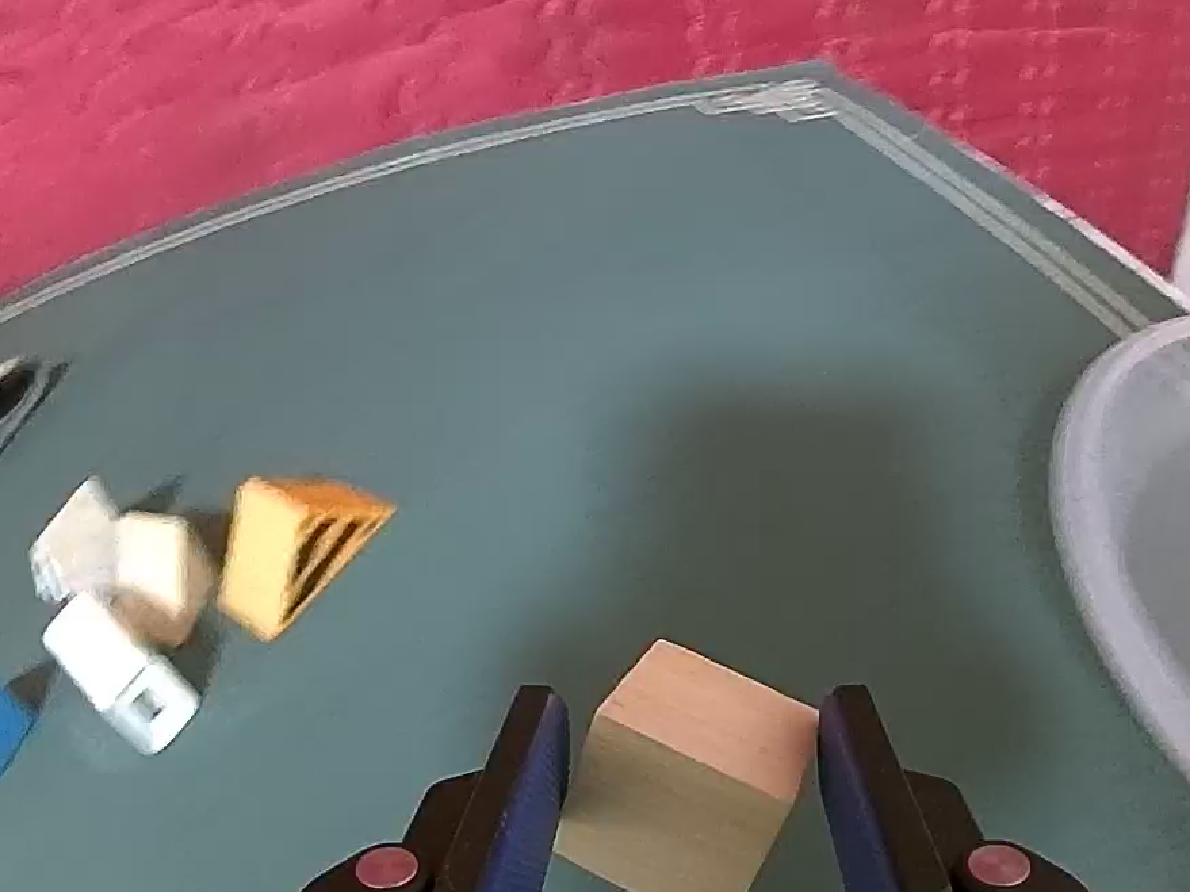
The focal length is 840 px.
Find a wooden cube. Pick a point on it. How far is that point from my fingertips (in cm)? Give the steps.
Where the fingertips would meet: at (698, 707), depth ≈ 13.1 cm
Wooden cube: at (695, 778), depth ≈ 10.8 cm
Forward = object depth - fingertip depth = 10.8 - 13.1 = -2.3 cm
Right of the fingertips ≈ 0.0 cm
Down from the fingertips ≈ 0.4 cm
Straight-line distance = √(forward² + right² + down²) = √((-2.3)² + 0.0² + 0.4²) = 2.3 cm
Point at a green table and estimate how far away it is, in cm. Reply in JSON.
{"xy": [558, 379], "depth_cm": 30.1}
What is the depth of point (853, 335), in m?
0.312
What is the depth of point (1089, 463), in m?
0.211
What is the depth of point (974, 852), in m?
0.078
